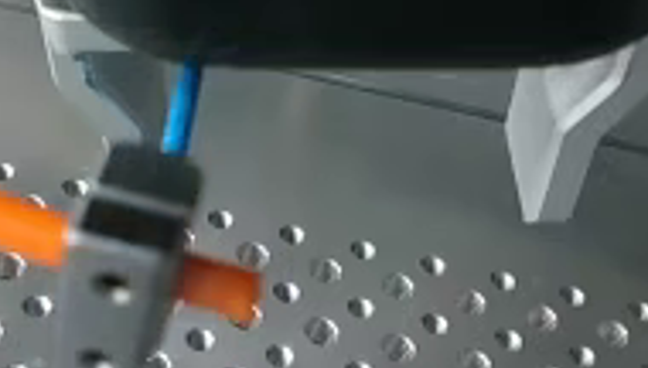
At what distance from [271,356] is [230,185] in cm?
5.4

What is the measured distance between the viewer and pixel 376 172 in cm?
30.8

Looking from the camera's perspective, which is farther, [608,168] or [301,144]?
[608,168]

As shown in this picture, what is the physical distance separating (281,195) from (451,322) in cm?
5.8

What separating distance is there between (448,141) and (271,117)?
5.7 cm

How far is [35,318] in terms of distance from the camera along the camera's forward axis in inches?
9.61

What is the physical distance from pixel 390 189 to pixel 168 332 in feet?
0.28

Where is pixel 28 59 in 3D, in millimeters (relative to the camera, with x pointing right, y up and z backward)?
(-88, 37, -302)

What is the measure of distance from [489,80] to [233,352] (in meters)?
0.15

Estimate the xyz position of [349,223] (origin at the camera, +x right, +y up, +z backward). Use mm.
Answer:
(7, -11, -291)

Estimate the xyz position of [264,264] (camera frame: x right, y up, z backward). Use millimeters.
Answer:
(-16, -21, -275)

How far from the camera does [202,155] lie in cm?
29.5

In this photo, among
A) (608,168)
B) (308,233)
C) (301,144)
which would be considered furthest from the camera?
(608,168)

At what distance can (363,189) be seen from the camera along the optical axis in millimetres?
302

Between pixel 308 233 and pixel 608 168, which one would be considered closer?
pixel 308 233

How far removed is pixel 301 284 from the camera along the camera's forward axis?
27.2cm

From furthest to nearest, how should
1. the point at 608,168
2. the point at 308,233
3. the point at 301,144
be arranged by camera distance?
1. the point at 608,168
2. the point at 301,144
3. the point at 308,233

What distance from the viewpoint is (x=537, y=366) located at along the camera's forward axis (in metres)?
0.27

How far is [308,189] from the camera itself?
29.6 centimetres

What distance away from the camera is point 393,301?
27.6 cm

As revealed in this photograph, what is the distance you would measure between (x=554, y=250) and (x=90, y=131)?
0.14 meters

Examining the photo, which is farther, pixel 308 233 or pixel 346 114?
pixel 346 114

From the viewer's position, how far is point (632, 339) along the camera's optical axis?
0.29 meters
